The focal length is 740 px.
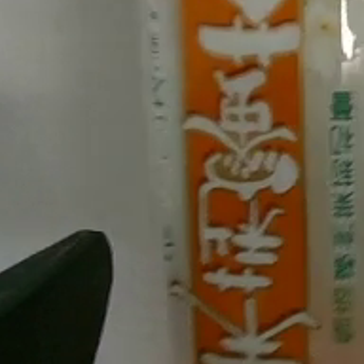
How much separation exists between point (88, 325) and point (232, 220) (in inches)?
1.53

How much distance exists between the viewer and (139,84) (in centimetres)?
17.2

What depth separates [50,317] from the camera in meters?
0.125

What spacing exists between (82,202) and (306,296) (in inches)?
2.92

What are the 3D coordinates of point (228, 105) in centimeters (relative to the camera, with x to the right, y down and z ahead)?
(0.8, -1.2, 11.9)

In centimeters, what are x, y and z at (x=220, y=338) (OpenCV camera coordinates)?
(0.7, 2.6, 12.6)

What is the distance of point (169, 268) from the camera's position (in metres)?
0.130

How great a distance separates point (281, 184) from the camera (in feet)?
0.388

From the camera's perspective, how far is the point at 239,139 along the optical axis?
12.0 cm

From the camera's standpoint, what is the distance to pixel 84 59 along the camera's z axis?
172 millimetres

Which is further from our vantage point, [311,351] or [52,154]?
[52,154]

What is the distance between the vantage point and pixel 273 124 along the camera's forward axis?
11.7 cm

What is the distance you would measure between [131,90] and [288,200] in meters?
0.066

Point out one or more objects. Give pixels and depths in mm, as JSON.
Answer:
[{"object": "orange bottle", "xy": [309, 177], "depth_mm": 117}]

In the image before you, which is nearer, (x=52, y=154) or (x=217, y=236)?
(x=217, y=236)

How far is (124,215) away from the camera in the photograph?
18.0 centimetres

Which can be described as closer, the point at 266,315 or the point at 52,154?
the point at 266,315

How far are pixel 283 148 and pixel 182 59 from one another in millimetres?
22
